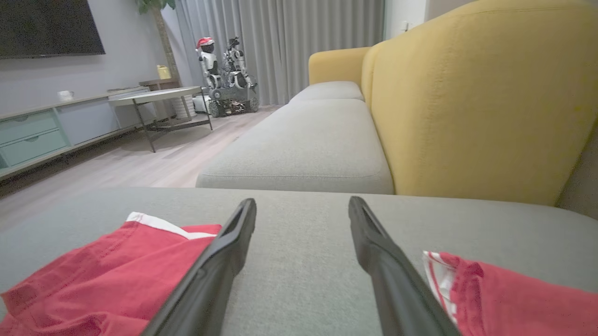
<question>does the camera sit more than 30cm from point (388,167)
(A) No
(B) Yes</question>
<answer>B</answer>
<question>What's the z-distance of point (87,172) from the camera?
(A) 174.0cm
(B) 91.5cm
(C) 330.8cm</question>
<answer>A</answer>
<question>How far is point (241,50) from me, looking through this camera?
(A) 479.6cm
(B) 333.7cm
(C) 689.3cm</question>
<answer>B</answer>
<question>Give me the depth of point (321,66).
(A) 265.4cm
(B) 671.5cm
(C) 422.1cm</question>
<answer>A</answer>
<question>What distance is point (517,159) from the camera at?
(A) 70.4cm
(B) 41.3cm
(C) 14.2cm
(D) 24.3cm</question>
<answer>B</answer>
<question>Given point (288,299) and point (481,108), return the one closer to the camera.
(A) point (288,299)
(B) point (481,108)</question>
<answer>A</answer>
